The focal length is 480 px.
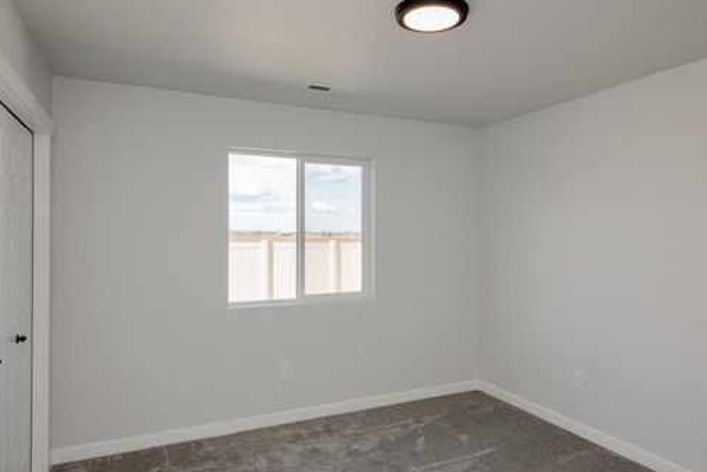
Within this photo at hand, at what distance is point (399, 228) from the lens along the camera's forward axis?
4300mm

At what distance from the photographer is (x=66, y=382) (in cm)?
326

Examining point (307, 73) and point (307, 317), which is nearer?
point (307, 73)

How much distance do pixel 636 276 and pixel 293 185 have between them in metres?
2.64

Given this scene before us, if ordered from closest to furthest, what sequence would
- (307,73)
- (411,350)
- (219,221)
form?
(307,73) < (219,221) < (411,350)

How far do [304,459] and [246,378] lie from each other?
32.4 inches

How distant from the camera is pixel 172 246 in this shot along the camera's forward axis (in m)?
3.52

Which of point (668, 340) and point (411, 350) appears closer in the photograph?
point (668, 340)

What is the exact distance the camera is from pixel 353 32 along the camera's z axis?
2.49m

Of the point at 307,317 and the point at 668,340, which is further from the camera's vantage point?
the point at 307,317

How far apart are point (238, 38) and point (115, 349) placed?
87.9 inches

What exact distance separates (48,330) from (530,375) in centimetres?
354

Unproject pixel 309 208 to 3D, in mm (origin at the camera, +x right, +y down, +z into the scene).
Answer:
(-363, -234, 4094)

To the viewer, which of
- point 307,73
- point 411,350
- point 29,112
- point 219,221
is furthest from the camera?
point 411,350

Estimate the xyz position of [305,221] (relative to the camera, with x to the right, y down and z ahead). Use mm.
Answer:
(-398, -123, 4076)

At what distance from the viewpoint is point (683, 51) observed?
2604mm

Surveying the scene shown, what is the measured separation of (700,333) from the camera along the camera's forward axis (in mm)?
2728

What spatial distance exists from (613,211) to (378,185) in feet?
6.14

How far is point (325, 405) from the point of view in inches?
157

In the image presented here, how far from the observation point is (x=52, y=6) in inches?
89.7

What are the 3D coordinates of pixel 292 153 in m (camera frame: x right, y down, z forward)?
(-0.49, -0.67, 3.94)

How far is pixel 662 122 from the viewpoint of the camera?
2.94 metres

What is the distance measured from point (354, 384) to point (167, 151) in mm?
2370
